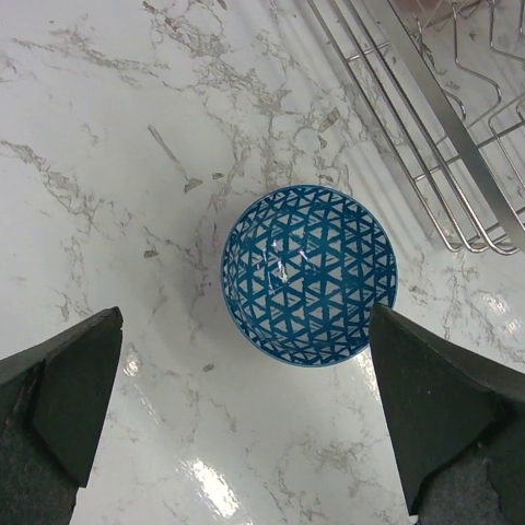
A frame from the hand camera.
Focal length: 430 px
Where does the rack located at (475, 86) sit laterally compared with the fingertips? Round it.
right by 21 centimeters
